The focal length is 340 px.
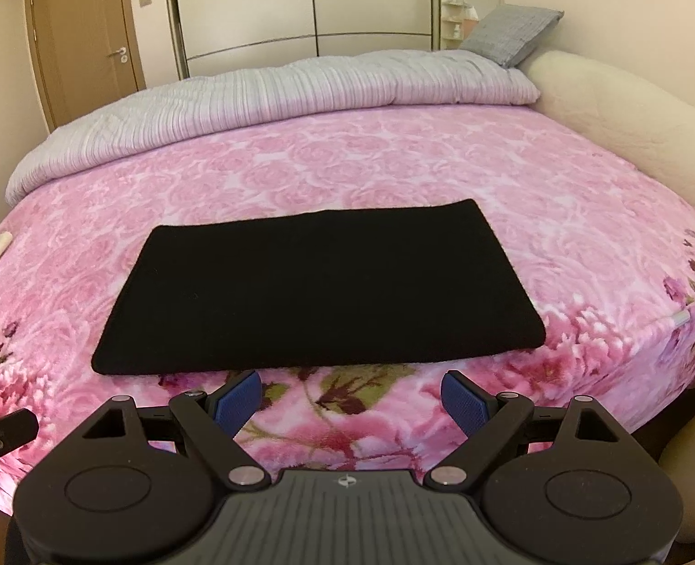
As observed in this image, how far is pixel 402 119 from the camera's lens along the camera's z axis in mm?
857

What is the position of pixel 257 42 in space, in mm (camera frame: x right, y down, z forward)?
(-590, -1593, 1769)

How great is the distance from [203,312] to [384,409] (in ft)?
0.616

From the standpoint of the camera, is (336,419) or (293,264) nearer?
(336,419)

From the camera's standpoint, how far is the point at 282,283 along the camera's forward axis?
329 mm

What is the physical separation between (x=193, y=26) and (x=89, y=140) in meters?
1.459

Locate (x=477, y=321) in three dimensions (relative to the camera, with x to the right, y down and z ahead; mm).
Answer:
(110, 33, 271)

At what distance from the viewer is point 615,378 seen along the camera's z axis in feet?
0.900

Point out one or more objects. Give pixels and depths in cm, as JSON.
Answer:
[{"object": "folded black cloth", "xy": [318, 291], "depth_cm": 31.8}]

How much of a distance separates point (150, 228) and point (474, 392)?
0.573m

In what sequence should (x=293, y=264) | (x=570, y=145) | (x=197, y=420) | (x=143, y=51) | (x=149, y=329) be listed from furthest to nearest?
(x=143, y=51)
(x=570, y=145)
(x=293, y=264)
(x=149, y=329)
(x=197, y=420)

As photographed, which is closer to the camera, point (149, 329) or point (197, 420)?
point (197, 420)

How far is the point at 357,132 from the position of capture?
0.776 metres

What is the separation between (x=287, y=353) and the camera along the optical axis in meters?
0.269

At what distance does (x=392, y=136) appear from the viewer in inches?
29.52

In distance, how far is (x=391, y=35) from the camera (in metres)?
1.898

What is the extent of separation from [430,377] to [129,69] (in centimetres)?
259.0

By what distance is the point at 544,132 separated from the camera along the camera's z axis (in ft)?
2.625
